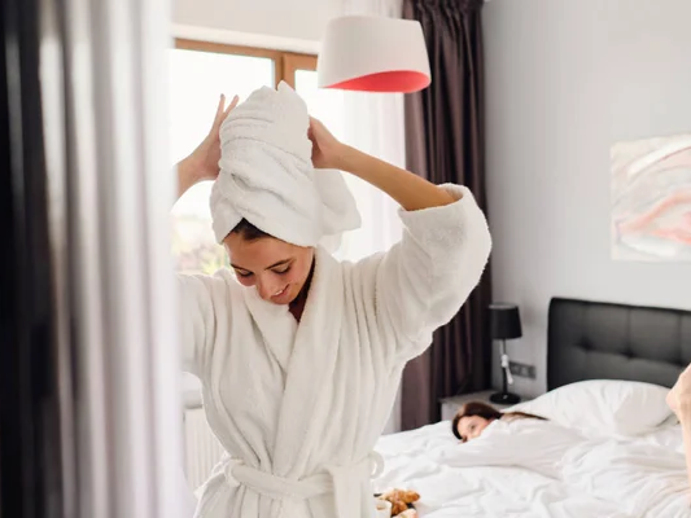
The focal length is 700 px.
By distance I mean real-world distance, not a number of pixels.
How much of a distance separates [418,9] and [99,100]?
144 inches

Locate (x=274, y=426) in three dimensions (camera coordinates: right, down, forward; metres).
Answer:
(-0.10, 0.24, 1.02)

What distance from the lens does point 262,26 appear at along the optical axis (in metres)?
3.32

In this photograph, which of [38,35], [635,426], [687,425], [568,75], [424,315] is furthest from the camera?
[568,75]

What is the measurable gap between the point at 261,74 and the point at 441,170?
1073 mm

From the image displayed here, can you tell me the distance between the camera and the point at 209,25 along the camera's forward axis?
10.4 ft

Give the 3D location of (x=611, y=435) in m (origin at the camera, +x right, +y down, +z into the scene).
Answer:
(1.01, 0.67, 2.67)

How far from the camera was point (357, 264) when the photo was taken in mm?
1137

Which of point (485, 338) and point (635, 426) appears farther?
point (485, 338)

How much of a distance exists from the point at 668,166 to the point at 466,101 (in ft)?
4.11

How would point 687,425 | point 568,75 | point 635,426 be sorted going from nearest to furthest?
point 687,425, point 635,426, point 568,75

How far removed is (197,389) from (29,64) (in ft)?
8.37

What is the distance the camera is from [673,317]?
2945mm

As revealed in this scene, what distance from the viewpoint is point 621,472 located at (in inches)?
85.5

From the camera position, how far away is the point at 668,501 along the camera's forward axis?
6.54 feet

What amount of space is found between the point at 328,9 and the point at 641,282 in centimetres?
198

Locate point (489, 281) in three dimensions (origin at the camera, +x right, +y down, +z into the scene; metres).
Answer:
(0.81, 0.13, 3.97)

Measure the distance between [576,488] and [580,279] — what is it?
1418 mm

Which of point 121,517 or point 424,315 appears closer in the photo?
point 121,517

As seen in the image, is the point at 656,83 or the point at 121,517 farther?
the point at 656,83

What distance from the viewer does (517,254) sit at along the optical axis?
3.80m

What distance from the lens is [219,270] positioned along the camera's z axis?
1165mm

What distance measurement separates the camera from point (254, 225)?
3.07 ft
